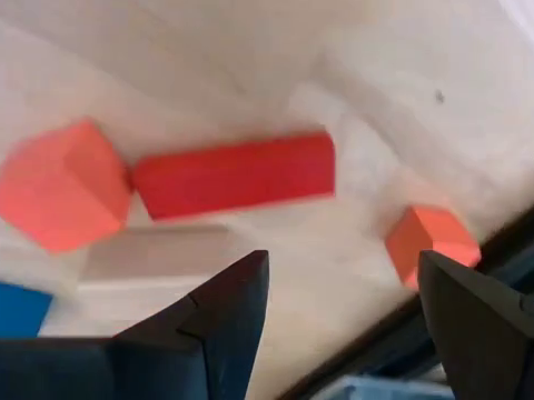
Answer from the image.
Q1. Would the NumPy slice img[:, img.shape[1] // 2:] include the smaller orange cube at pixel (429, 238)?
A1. yes

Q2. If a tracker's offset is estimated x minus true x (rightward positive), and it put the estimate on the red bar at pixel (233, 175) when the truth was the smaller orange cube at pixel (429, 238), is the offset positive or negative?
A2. negative

